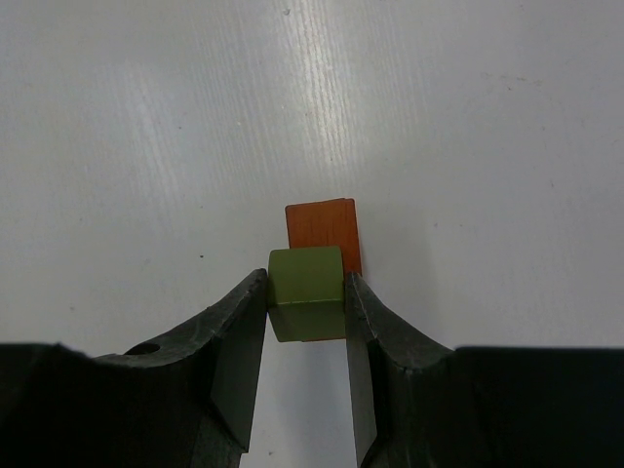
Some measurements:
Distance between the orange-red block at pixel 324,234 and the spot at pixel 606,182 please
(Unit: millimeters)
179

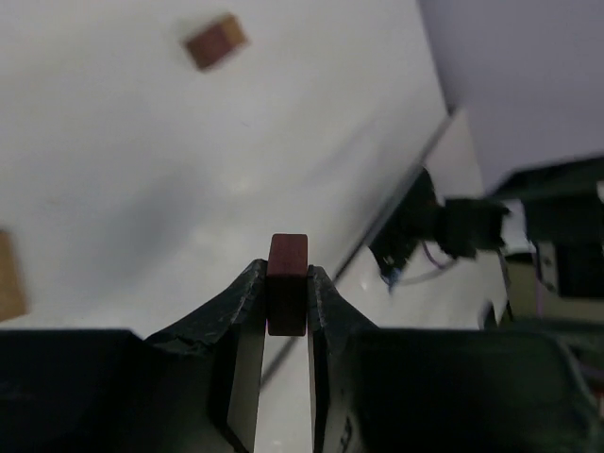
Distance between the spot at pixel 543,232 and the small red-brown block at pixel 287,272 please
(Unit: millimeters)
243

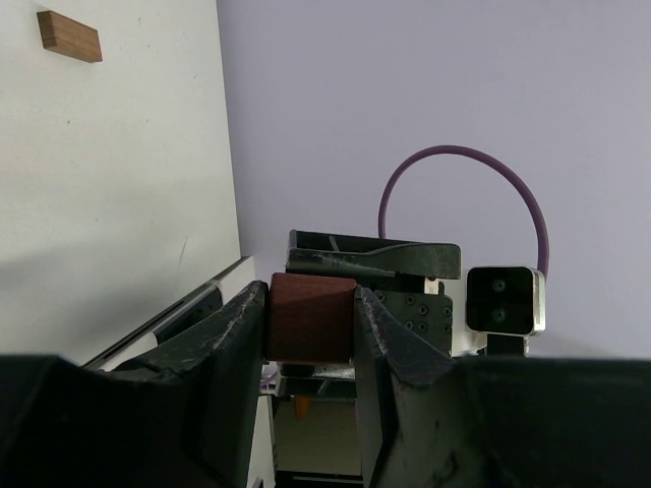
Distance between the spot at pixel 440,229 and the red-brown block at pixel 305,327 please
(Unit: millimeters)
705

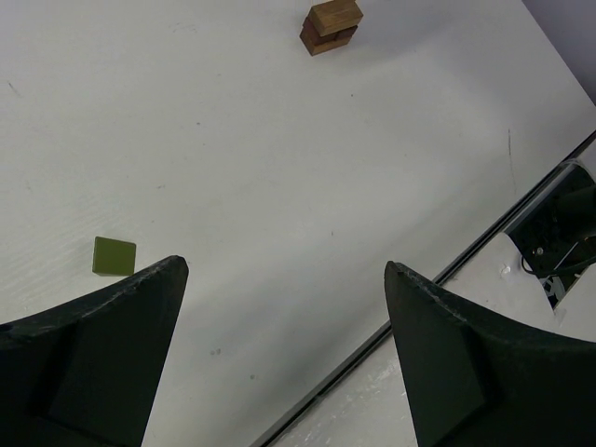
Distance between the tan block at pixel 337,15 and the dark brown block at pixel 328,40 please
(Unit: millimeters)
30

